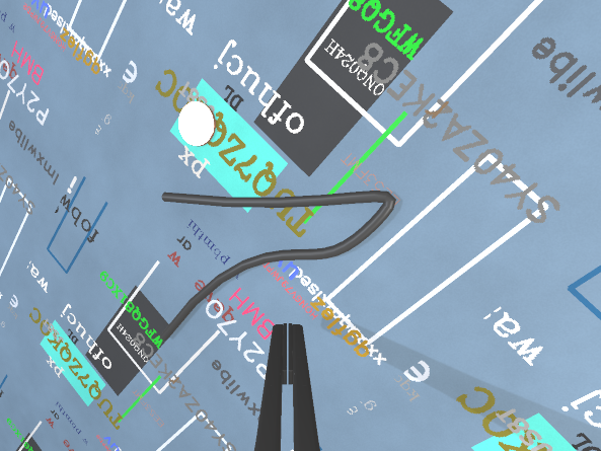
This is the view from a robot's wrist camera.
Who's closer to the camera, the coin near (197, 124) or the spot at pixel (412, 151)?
The spot at pixel (412, 151) is in front.
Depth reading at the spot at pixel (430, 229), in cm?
The spot at pixel (430, 229) sits about 15.3 cm away.
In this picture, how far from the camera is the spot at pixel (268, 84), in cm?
Looks like 16.7 cm.
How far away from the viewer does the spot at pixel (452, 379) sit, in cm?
It's roughly 16.2 cm from the lens.
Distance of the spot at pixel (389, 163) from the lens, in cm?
Maybe 15.3 cm.
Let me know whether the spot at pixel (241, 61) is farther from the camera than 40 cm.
no
